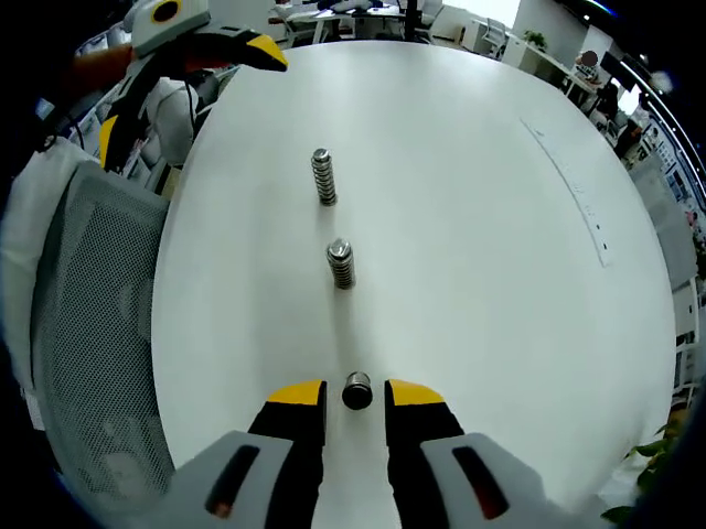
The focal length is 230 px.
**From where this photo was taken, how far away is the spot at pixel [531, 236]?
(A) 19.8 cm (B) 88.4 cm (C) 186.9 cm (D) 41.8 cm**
A

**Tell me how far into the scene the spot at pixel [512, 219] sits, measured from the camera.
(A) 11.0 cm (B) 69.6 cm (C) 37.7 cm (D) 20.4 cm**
D

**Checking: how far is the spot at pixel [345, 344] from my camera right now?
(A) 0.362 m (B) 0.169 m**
B

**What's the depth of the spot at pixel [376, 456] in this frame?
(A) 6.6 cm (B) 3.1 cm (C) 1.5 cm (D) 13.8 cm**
D

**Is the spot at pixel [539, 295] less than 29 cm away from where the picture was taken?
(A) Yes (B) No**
A

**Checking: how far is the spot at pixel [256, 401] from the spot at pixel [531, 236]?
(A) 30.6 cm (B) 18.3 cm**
A

